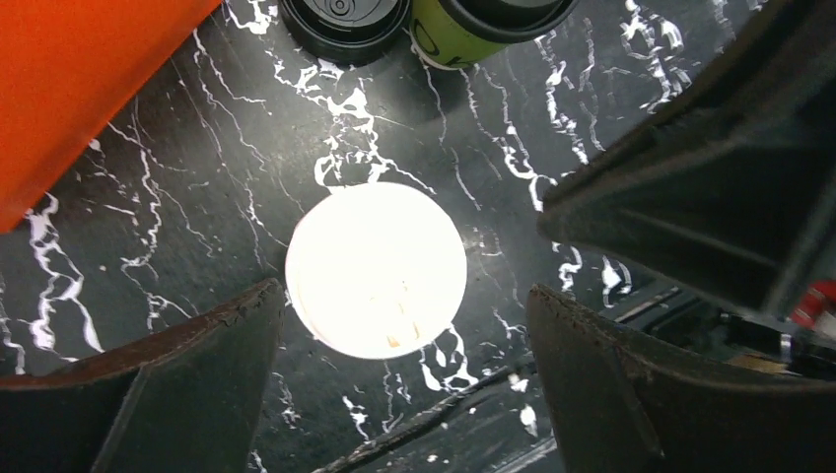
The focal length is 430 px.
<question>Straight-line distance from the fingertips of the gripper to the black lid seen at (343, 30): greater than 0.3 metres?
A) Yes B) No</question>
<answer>B</answer>
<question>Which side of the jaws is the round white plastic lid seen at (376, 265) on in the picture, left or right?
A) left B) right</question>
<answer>A</answer>
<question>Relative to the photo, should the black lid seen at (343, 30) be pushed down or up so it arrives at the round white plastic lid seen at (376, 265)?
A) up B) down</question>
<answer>B</answer>
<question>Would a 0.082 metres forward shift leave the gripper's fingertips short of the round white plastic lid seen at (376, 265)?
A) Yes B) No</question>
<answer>B</answer>
